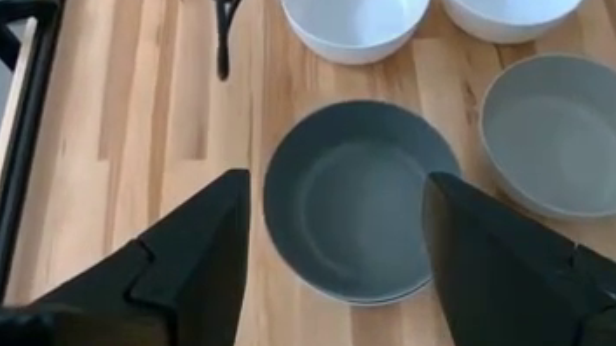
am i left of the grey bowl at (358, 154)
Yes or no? yes
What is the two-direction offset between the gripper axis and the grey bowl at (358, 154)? right by 46 millimeters / down by 164 millimeters
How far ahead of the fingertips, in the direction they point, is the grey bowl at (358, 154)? ~367 millimeters
